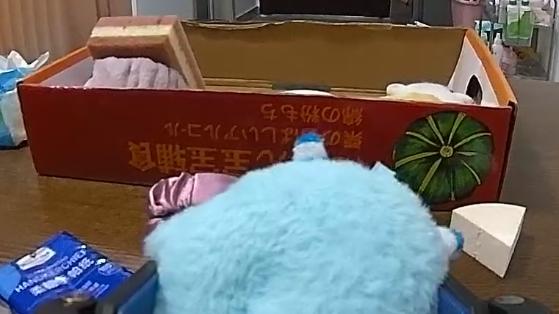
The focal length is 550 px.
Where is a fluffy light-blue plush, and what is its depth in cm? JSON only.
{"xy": [298, 285], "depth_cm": 11.5}
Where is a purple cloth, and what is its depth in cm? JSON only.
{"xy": [172, 195], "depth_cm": 24.9}
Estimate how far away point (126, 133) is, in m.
0.342
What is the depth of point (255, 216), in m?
0.128
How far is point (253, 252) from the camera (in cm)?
12.2
